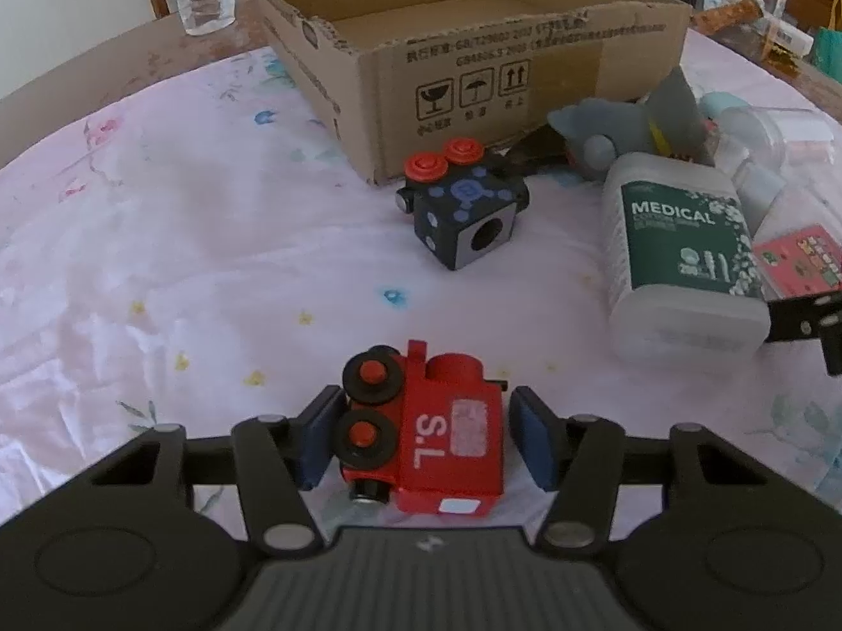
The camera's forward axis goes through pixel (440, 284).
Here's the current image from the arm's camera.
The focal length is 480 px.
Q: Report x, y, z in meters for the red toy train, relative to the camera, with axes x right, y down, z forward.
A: (-0.003, 0.041, 0.124)
